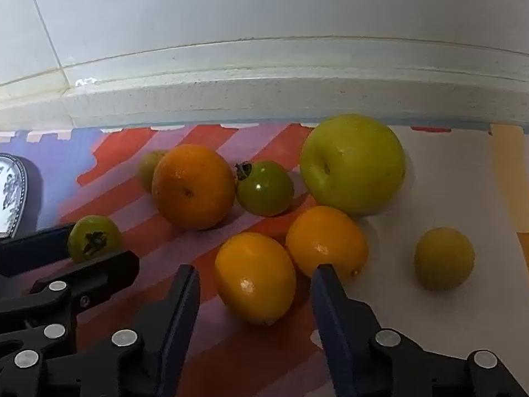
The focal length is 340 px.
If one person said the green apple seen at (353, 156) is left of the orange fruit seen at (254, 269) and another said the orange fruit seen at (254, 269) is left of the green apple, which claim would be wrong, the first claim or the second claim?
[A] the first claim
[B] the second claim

[A] the first claim

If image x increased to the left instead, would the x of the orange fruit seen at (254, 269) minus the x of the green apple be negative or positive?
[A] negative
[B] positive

[B] positive

